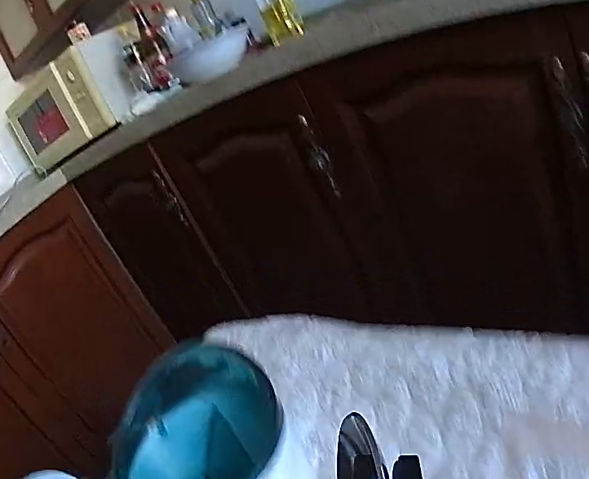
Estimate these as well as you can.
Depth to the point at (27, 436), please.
1084 mm
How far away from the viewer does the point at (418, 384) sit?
341 mm
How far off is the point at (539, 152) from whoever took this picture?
615 mm
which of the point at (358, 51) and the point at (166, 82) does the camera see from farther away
the point at (166, 82)
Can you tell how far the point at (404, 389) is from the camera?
346 mm
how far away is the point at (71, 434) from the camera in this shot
1182 mm
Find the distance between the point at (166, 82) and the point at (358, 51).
745 mm
